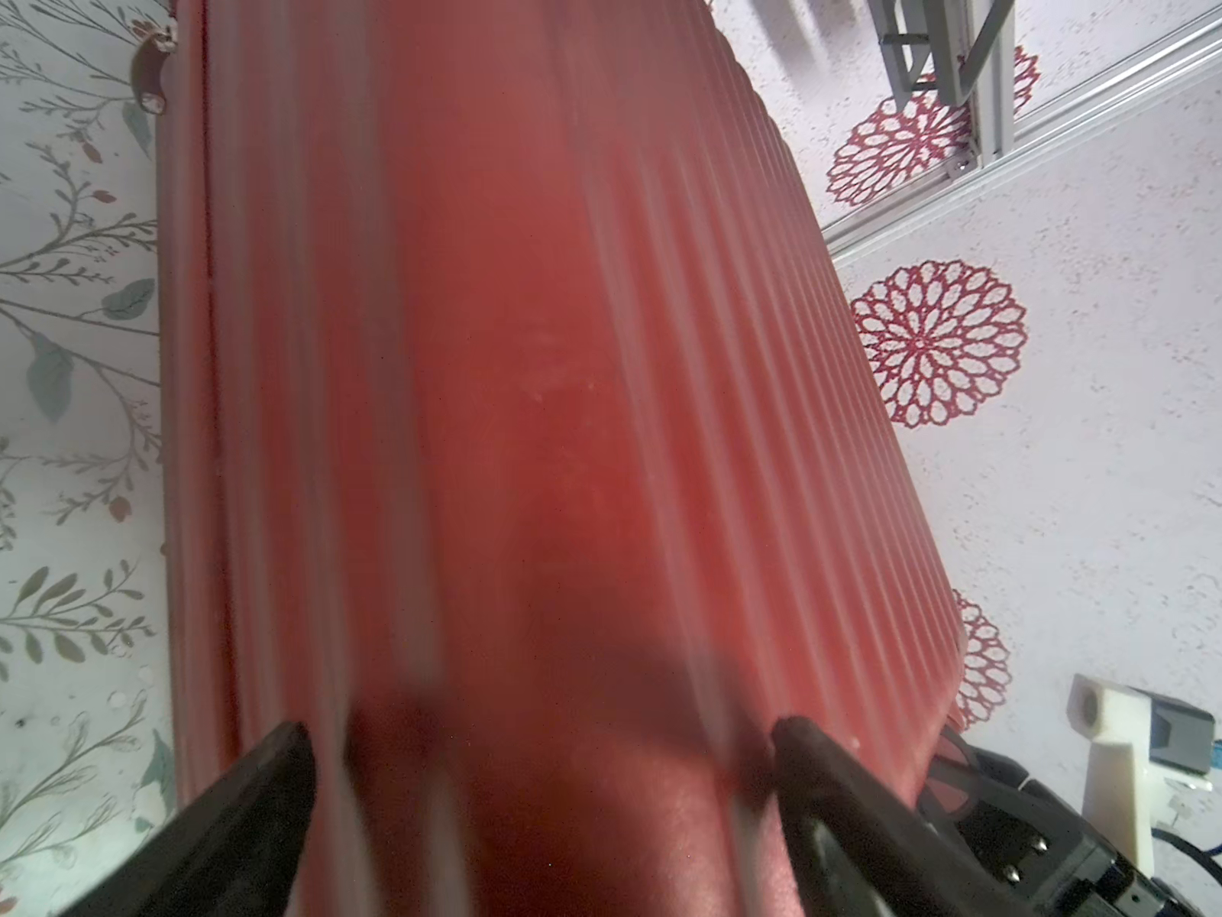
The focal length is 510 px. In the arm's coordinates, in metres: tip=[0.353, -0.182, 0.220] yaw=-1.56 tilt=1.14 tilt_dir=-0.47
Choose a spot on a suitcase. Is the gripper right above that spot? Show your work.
Suitcase: pixel (494, 399)
Where the gripper would land: (557, 744)
Offset right in the picture: about -0.030 m
Offset up in the picture: about 0.049 m
Picture right, in the arm's axes = (cos(yaw), sin(yaw)) = (cos(-1.56), sin(-1.56)) = (0.011, -1.000)
Picture up, in the arm's axes = (-sin(yaw), cos(yaw)) = (1.000, 0.011)
Move = offset right * picture right + offset up * picture up = -0.030 * (0.011, -1.000) + 0.049 * (1.000, 0.011) = (0.049, 0.031) m
Goal = tip + move = (0.353, -0.182) + (0.049, 0.031) = (0.402, -0.151) m
Length of the move = sqrt(0.049^2 + 0.031^2) = 0.058 m
Lined up (within 0.02 m)? 0.058 >= 0.02, so no
